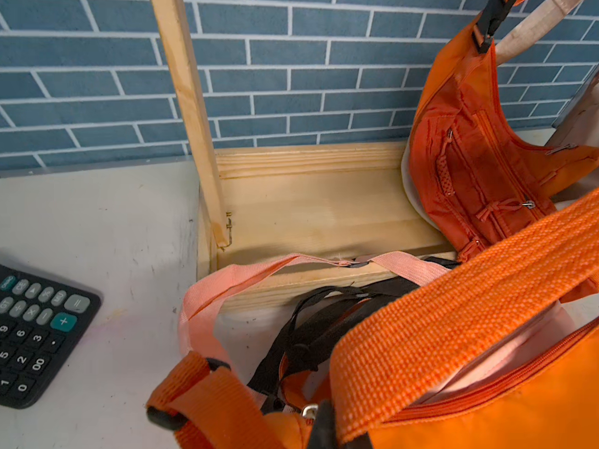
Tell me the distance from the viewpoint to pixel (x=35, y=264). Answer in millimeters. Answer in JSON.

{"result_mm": 429}

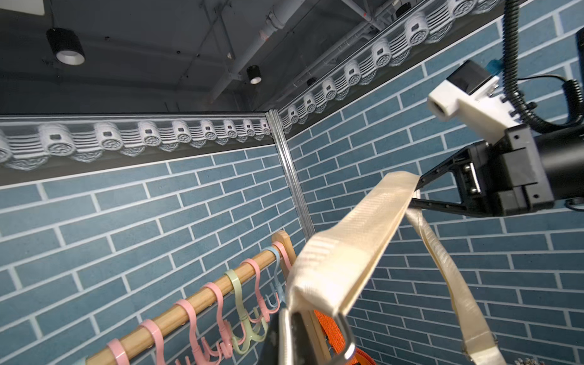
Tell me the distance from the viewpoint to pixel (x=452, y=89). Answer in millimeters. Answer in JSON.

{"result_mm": 240}

